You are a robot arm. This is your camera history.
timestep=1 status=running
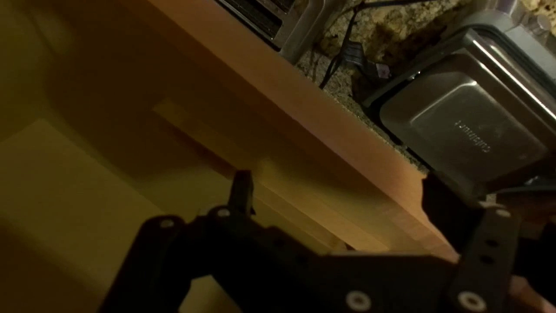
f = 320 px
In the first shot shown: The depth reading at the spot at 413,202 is 8.5 in.
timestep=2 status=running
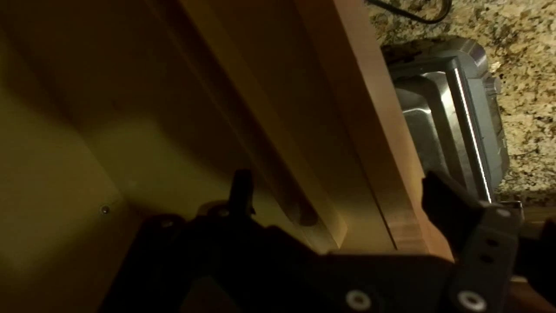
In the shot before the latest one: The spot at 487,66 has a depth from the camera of 17.0 in.
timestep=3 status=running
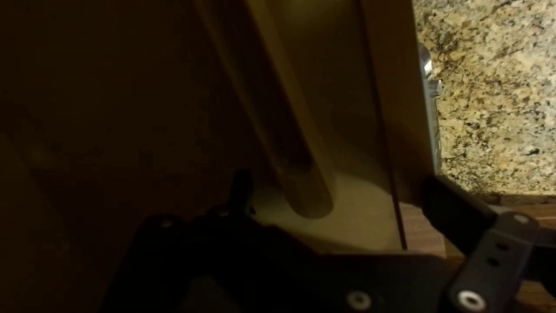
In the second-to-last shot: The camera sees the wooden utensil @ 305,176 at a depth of 7.8 in.
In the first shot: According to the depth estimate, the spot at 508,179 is 23.3 in from the camera.
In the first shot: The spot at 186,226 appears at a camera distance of 4.5 in.
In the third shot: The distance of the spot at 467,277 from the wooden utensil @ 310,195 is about 3.7 in.
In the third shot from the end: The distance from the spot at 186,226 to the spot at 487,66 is 18.5 in.
